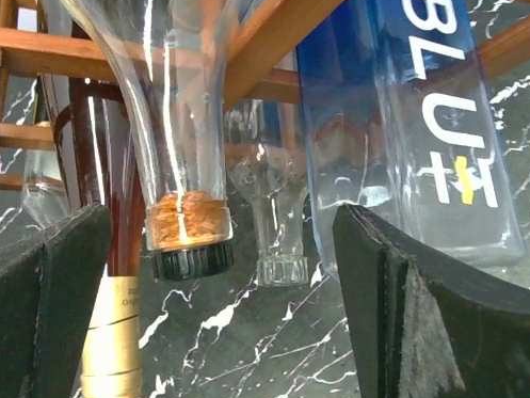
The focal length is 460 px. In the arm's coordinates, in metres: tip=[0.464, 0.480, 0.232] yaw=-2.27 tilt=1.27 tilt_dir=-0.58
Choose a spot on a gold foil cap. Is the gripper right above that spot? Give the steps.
Gold foil cap: at (112, 368)
Going straight down, the gripper lands at: (229, 217)
Error right in the picture ≈ -0.090 m
Error up in the picture ≈ -0.050 m
Picture right, in the arm's axes = (cos(yaw), sin(yaw)) = (cos(-2.27), sin(-2.27)) = (-0.644, -0.765)
Picture up, in the arm's axes = (-sin(yaw), cos(yaw)) = (0.765, -0.644)
Move = error right × picture right + error up × picture up = -0.090 × (-0.644, -0.765) + (-0.050) × (0.765, -0.644) = (0.020, 0.101) m
Target = tip + move = (0.464, 0.480) + (0.020, 0.101) = (0.484, 0.581) m
Length of the move = √(0.020² + 0.101²) = 0.103 m
Lined up (within 0.02 m)? 0.103 ≥ 0.02, so no
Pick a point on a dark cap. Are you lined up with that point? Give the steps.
Dark cap: at (207, 260)
Going straight down, the gripper lands at: (229, 217)
Error right in the picture ≈ -0.008 m
Error up in the picture ≈ -0.014 m
Picture right, in the arm's axes = (cos(yaw), sin(yaw)) = (cos(-2.27), sin(-2.27)) = (-0.644, -0.765)
Picture up, in the arm's axes = (-sin(yaw), cos(yaw)) = (0.765, -0.644)
Move = error right × picture right + error up × picture up = -0.008 × (-0.644, -0.765) + (-0.014) × (0.765, -0.644) = (-0.006, 0.015) m
Target = tip + move = (0.464, 0.480) + (-0.006, 0.015) = (0.458, 0.495) m
Length of the move = √((-0.006)² + 0.015²) = 0.016 m
Lined up (within 0.02 m)? 0.016 < 0.02, so yes
